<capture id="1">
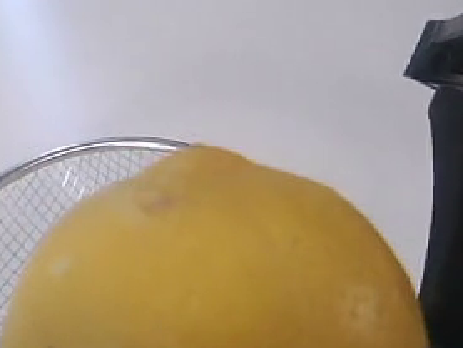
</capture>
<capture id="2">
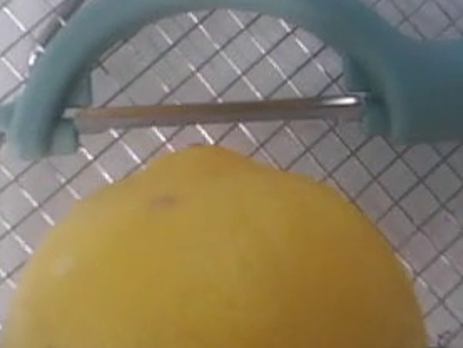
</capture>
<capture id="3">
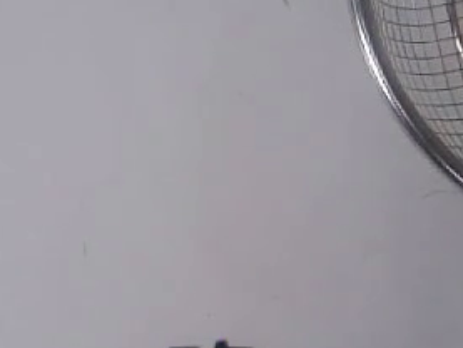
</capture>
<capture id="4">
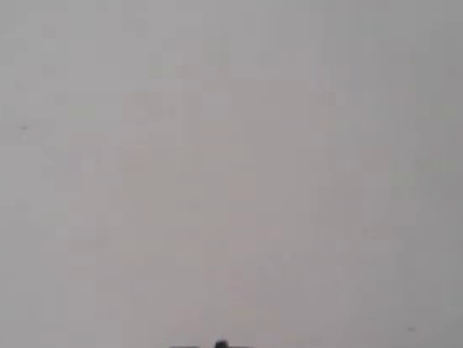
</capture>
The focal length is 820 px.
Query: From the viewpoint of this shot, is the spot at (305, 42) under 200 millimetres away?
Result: No.
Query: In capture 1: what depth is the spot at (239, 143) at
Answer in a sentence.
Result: The range from the camera to the spot at (239, 143) is 542 millimetres.
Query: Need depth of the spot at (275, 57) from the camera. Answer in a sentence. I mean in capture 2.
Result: From the lens, the spot at (275, 57) is about 159 millimetres away.
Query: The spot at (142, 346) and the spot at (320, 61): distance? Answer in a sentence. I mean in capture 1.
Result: As the crow flies, the spot at (142, 346) to the spot at (320, 61) is 523 millimetres.
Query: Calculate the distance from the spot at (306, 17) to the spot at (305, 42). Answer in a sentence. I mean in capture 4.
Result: The spot at (306, 17) and the spot at (305, 42) are 16 millimetres apart.
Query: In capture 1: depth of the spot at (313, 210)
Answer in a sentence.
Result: The camera is separated from the spot at (313, 210) by 100 millimetres.
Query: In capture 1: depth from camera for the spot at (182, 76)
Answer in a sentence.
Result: The estimated depth of the spot at (182, 76) from the camera is 600 millimetres.
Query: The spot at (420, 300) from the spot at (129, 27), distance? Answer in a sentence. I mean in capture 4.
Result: The vector from the spot at (420, 300) to the spot at (129, 27) has a length of 171 millimetres.
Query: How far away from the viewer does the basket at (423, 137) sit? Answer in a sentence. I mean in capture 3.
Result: As far as I can tell, the basket at (423, 137) is 255 millimetres from the camera.
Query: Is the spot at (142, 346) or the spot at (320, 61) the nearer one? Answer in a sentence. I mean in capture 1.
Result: Between the spot at (142, 346) and the spot at (320, 61), the lens is nearest to the spot at (142, 346).
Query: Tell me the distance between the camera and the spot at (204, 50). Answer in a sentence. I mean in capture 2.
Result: The distance from the camera to the spot at (204, 50) comes out to 157 millimetres.
